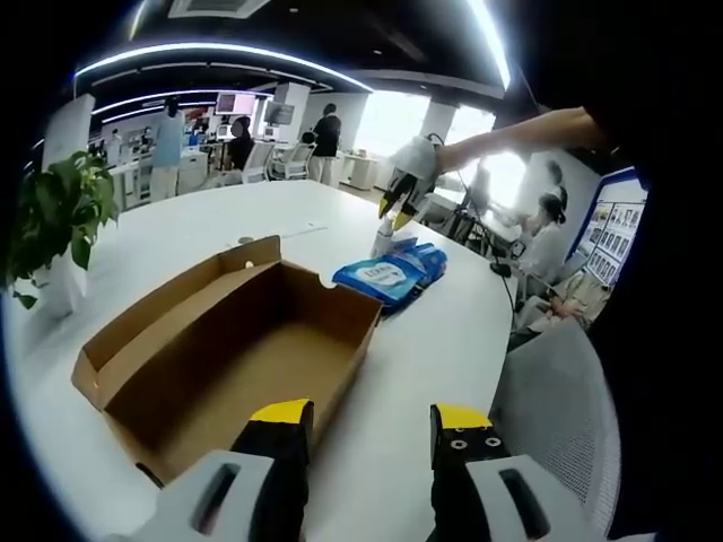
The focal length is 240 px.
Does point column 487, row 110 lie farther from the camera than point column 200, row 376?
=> Yes.
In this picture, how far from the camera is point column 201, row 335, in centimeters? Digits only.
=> 20.3
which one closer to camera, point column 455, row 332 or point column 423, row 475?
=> point column 423, row 475
